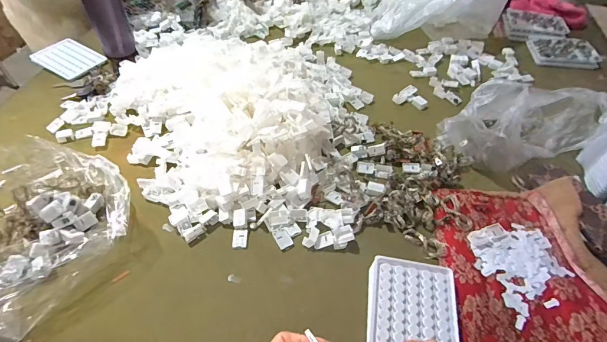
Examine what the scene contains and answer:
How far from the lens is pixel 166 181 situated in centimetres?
54.6

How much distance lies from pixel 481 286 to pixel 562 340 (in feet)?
0.319

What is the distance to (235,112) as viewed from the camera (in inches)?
22.93

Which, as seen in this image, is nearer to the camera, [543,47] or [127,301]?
[127,301]

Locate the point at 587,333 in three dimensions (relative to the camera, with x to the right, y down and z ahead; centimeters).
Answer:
(32.6, 18.7, 42.1)

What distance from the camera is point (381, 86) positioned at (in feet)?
2.461

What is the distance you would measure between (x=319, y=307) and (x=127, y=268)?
0.253 meters

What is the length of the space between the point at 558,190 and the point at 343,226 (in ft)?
1.033

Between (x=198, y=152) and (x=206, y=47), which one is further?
(x=206, y=47)

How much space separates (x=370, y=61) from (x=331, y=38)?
4.51 inches

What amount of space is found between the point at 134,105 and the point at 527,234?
0.678 meters

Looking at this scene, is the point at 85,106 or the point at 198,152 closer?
the point at 198,152

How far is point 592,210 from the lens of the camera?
0.512 m

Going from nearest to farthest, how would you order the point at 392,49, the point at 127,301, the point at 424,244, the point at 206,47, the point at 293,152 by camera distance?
1. the point at 127,301
2. the point at 424,244
3. the point at 293,152
4. the point at 206,47
5. the point at 392,49

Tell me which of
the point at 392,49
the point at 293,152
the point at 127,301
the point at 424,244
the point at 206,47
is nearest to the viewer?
the point at 127,301

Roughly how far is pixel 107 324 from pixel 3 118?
0.488m

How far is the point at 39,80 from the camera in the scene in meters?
0.734

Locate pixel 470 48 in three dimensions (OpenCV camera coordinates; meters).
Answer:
(0.388, -0.283, 0.863)

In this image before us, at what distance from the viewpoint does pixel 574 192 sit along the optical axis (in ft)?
1.699

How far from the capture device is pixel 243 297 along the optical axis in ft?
1.497

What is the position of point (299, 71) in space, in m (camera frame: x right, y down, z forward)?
(-0.009, -0.190, 0.707)

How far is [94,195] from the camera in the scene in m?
0.526

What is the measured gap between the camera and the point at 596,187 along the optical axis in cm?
56.2
